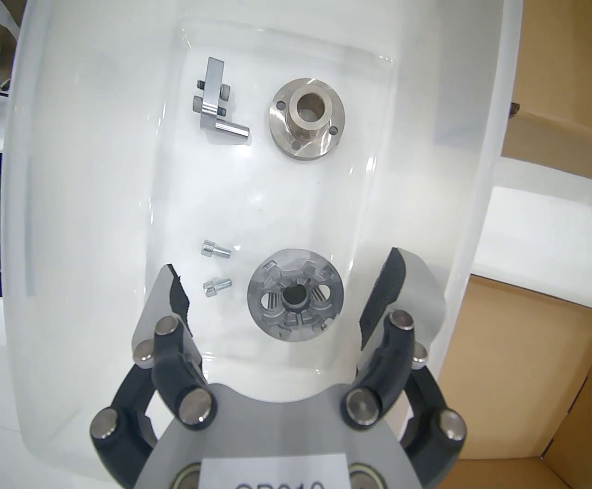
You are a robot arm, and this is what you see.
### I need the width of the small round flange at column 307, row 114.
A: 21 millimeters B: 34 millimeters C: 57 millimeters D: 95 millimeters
C

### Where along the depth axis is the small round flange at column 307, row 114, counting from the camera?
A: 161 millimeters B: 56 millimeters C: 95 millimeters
A

